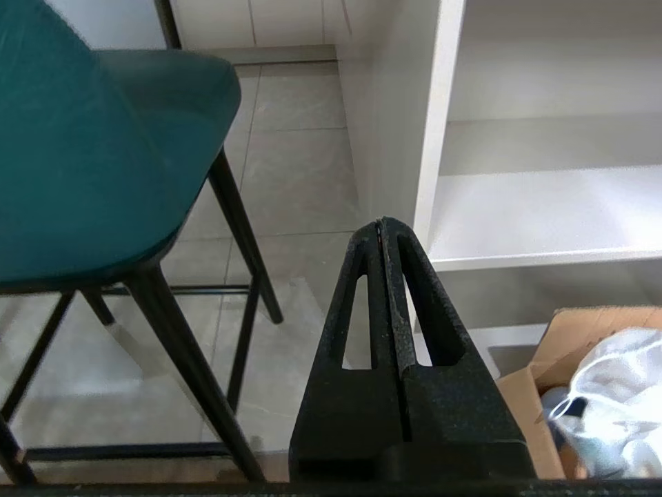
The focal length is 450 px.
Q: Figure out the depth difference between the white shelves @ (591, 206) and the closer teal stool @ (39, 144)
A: About 271 millimeters.
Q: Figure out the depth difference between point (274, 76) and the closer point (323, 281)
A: About 904 millimeters.
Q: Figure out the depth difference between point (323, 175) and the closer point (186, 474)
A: About 672 millimeters.
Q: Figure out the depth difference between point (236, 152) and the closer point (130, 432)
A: About 723 millimeters.
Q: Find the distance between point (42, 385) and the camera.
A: About 941 millimeters.
